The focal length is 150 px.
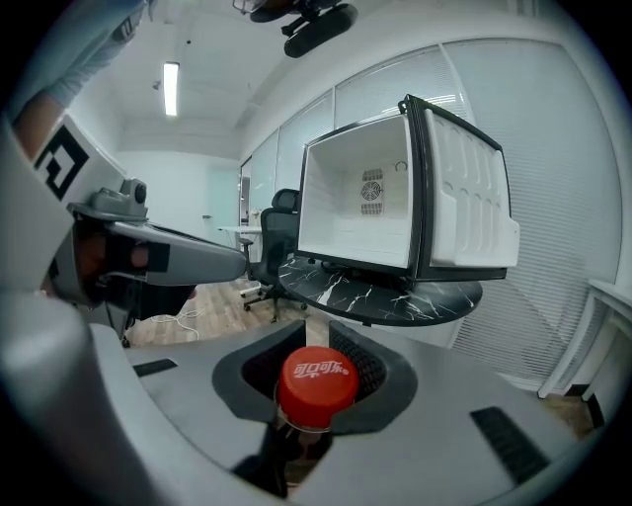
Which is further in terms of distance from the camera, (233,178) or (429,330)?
(233,178)

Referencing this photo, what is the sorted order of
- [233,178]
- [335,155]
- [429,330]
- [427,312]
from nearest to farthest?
1. [427,312]
2. [335,155]
3. [429,330]
4. [233,178]

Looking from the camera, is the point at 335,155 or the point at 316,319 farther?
the point at 316,319

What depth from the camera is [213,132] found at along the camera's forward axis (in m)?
2.497

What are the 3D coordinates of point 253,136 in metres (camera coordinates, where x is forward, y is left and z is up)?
(2.458, 1.280, 2.263)

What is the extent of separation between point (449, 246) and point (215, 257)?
340 mm

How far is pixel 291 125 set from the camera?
1601mm

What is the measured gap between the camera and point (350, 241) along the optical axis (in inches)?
25.07

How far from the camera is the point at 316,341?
3.370 ft

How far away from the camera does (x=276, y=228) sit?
3.568 feet

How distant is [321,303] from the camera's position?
0.291 metres

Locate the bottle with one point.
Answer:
(317, 384)

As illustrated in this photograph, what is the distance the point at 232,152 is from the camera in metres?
2.914

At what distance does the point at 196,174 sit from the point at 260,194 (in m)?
1.817

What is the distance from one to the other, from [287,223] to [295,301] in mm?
908

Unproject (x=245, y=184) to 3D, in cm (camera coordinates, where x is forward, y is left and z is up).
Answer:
(320.5, 170.7, 155.3)

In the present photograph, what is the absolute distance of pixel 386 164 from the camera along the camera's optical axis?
510 mm

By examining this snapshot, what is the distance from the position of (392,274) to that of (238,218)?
145.19 inches
